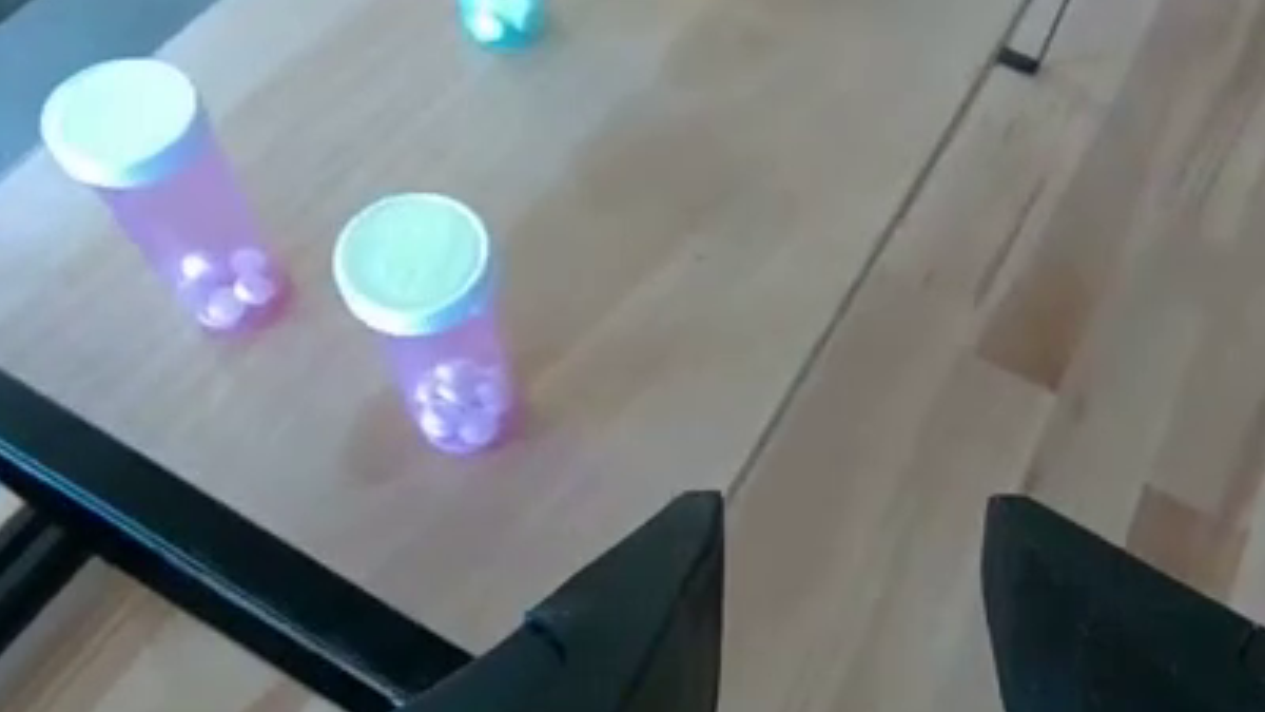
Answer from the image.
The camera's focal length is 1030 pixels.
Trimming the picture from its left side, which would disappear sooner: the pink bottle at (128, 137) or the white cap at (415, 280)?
the pink bottle

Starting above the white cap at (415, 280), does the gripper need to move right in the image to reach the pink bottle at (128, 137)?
no

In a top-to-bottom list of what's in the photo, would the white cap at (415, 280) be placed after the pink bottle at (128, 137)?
yes

